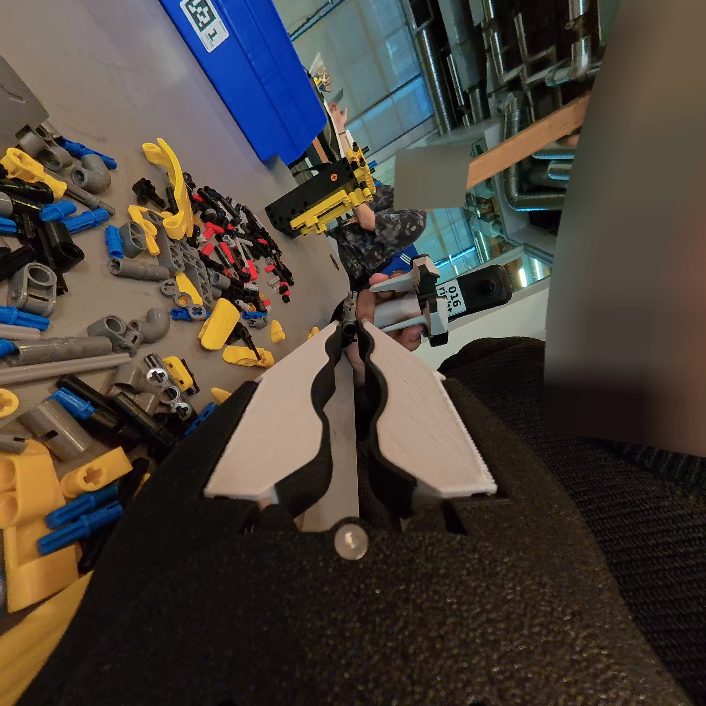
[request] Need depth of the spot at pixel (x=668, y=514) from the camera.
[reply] approximately 7.1 in
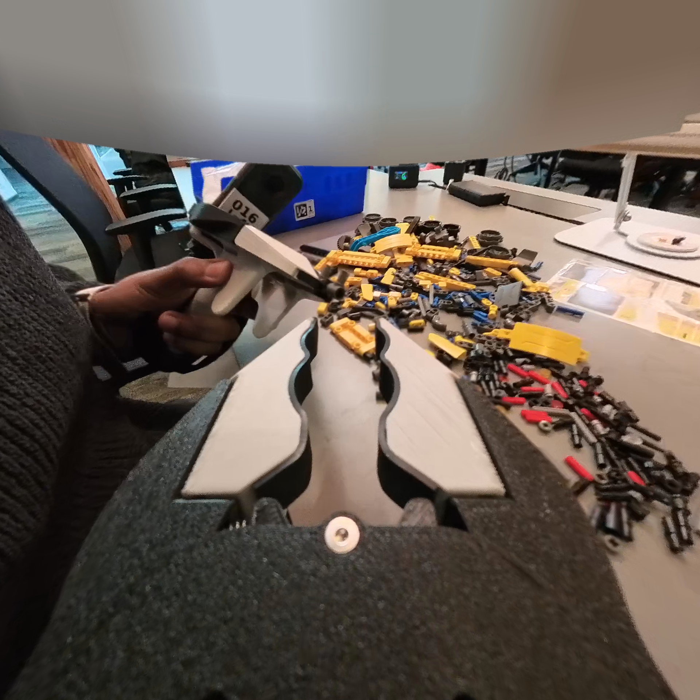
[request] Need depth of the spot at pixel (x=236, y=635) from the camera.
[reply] approximately 1.6 in
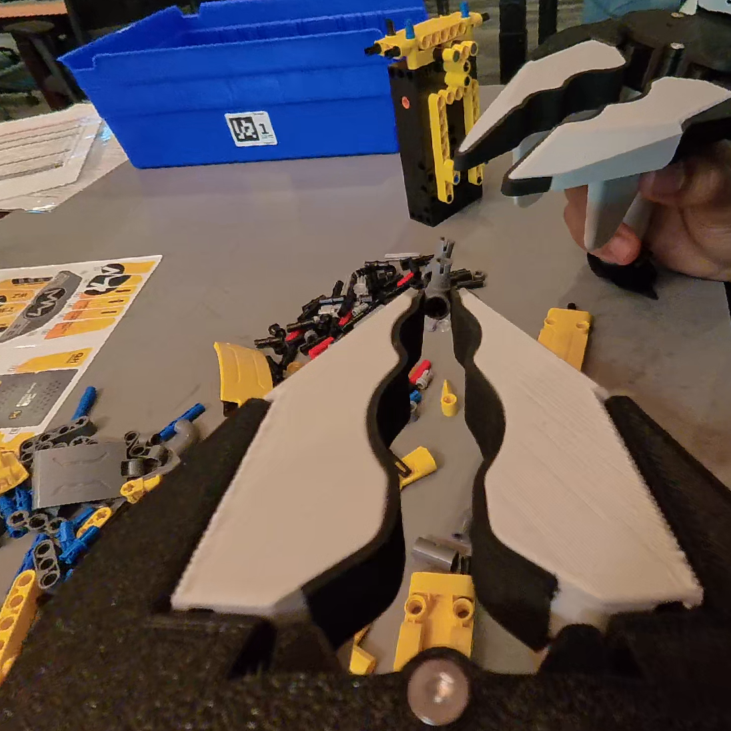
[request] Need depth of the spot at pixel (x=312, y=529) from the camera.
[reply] approximately 2.9 in
